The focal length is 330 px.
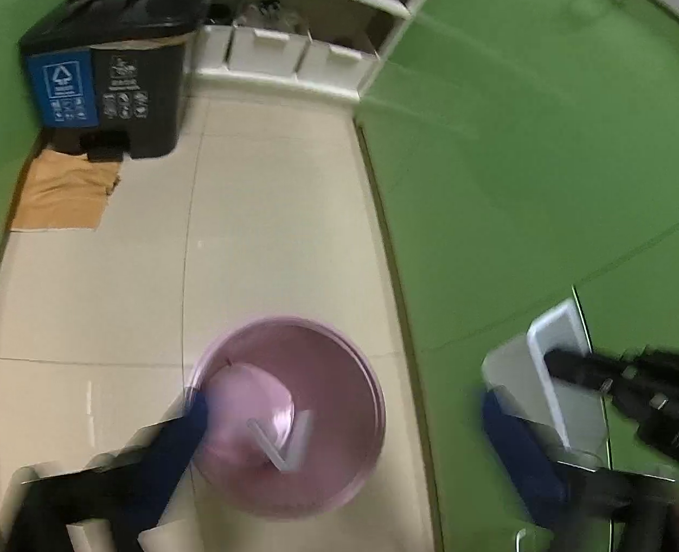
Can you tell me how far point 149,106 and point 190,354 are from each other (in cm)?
52.5

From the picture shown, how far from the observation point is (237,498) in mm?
257

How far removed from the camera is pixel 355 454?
0.35 m

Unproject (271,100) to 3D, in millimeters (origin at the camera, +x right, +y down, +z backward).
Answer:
(-208, -543, -915)

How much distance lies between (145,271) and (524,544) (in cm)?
83.6

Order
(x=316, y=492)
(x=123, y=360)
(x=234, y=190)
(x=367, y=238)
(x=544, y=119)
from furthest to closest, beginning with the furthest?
(x=367, y=238)
(x=234, y=190)
(x=123, y=360)
(x=544, y=119)
(x=316, y=492)

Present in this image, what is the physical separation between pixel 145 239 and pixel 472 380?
685mm

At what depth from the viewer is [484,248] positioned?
19.94 inches

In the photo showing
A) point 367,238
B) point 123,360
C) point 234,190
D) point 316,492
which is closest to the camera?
point 316,492

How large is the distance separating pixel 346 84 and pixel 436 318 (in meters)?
0.76

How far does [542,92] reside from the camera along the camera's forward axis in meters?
0.37

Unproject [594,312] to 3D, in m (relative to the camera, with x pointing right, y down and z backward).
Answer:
(0.307, 0.039, -0.316)

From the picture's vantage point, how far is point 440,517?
0.54 metres

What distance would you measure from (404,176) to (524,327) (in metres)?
0.45

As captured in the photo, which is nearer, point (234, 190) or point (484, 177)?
point (484, 177)

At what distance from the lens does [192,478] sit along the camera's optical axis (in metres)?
0.45

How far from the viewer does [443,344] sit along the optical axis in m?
0.59

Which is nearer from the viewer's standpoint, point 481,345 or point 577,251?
point 577,251

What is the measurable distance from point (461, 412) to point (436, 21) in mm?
842

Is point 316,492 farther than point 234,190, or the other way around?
point 234,190

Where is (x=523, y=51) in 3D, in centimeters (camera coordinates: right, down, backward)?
(29.2, -37.0, -38.9)

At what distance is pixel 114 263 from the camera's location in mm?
560

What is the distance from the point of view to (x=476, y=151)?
517mm
